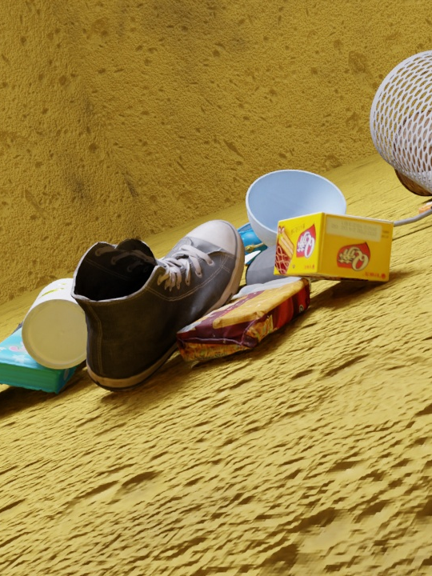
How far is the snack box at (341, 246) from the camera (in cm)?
75.2
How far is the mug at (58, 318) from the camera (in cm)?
83.9
